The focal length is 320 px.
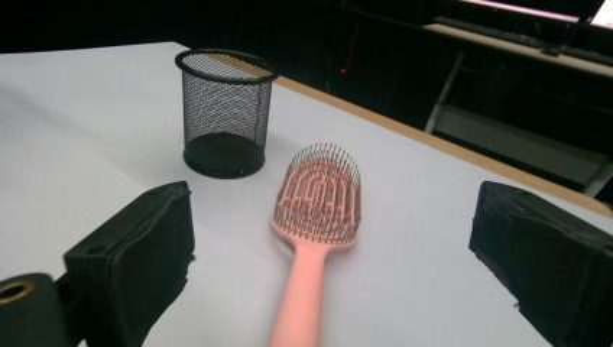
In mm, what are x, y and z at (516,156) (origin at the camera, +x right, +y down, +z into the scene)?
(1064, -83, 1576)

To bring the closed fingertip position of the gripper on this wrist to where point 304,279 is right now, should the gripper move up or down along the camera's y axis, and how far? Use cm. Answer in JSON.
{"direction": "down", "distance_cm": 5.9}

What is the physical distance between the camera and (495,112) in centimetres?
159.2

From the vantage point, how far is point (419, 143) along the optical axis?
1.481ft

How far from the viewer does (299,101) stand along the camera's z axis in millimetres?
505

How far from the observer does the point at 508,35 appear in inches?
51.23

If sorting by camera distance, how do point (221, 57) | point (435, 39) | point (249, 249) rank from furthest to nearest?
point (435, 39) → point (221, 57) → point (249, 249)

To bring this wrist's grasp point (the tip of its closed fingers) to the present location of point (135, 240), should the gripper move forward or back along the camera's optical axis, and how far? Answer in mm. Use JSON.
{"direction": "back", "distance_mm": 51}

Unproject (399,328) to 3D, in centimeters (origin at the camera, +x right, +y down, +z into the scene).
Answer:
(6.2, 10.2, 20.5)

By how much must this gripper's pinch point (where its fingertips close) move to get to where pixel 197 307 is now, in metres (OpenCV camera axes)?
(-0.075, 0.076, 0.080)

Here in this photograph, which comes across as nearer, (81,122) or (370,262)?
(370,262)

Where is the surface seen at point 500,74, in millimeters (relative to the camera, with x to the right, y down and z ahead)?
(958, -486, 1533)

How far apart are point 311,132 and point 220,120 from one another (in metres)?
0.173

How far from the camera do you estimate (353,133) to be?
0.441 metres

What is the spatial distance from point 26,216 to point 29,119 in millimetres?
158

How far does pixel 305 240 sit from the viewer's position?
22.7 centimetres

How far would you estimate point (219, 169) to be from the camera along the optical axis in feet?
0.975

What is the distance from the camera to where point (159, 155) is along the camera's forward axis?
12.40 inches

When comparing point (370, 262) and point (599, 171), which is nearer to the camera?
point (370, 262)

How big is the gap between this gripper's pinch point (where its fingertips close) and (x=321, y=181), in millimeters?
187

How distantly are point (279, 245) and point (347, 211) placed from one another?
0.065m

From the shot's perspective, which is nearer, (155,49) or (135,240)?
(135,240)

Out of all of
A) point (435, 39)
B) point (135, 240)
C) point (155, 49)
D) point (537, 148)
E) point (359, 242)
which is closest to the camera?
point (135, 240)

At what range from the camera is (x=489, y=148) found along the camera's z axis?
1637 mm

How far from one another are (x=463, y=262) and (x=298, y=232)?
14.7 cm

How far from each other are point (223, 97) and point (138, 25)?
1.199 metres

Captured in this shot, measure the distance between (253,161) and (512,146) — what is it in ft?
5.487
